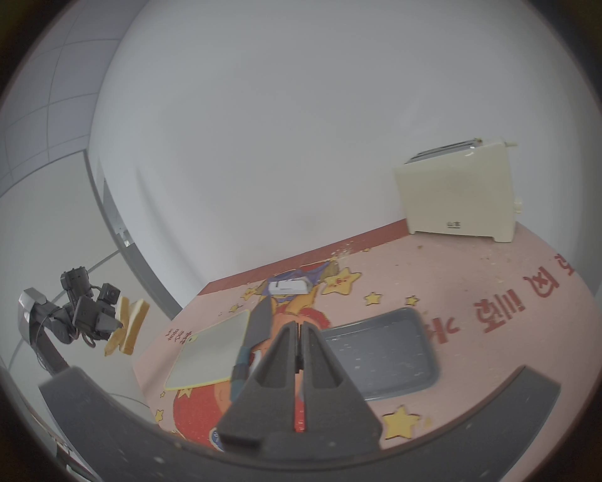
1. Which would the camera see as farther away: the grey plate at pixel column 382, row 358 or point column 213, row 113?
Of the grey plate at pixel column 382, row 358 and point column 213, row 113, the one sitting further away is point column 213, row 113.
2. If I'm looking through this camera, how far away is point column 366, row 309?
Point column 366, row 309 lies at roughly 28.0 cm from the camera.
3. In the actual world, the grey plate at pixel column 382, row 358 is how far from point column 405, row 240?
Going straight from the grey plate at pixel column 382, row 358 to point column 405, row 240 covers 27.6 cm.
